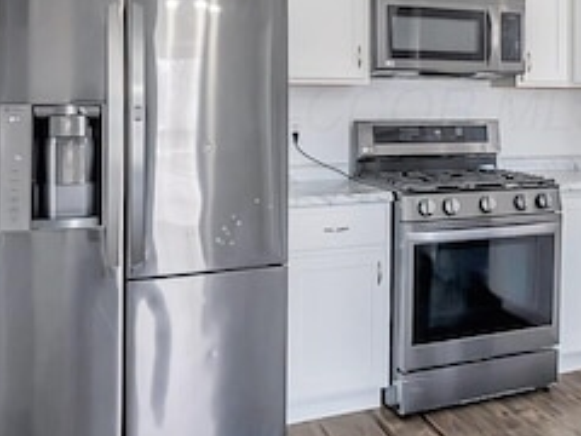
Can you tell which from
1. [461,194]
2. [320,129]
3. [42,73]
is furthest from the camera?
[320,129]

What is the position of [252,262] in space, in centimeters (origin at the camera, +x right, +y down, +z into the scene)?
(-11, 15, 270)

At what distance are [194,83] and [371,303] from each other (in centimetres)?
122

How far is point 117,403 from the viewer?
264 cm

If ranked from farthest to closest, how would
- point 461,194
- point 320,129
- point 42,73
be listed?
point 320,129 → point 461,194 → point 42,73

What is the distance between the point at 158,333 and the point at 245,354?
0.31 meters

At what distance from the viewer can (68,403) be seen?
2.61 m

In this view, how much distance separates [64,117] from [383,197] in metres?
1.28

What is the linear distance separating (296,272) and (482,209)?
0.83 m

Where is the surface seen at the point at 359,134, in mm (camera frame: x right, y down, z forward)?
(347, -415, 3581)

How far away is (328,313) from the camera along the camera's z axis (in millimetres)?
3127

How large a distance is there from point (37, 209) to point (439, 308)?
1.59 metres

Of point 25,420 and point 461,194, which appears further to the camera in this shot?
point 461,194

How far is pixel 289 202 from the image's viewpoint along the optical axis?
2.88 metres

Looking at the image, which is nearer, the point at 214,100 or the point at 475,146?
the point at 214,100

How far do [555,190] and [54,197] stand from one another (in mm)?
2041

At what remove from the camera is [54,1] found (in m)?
2.42

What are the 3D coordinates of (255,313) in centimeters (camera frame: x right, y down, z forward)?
(-10, 32, 273)

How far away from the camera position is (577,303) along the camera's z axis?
3.42 m

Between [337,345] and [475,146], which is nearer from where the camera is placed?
[337,345]

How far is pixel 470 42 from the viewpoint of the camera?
3.34m

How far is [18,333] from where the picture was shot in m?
2.55

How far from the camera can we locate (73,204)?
2.56m
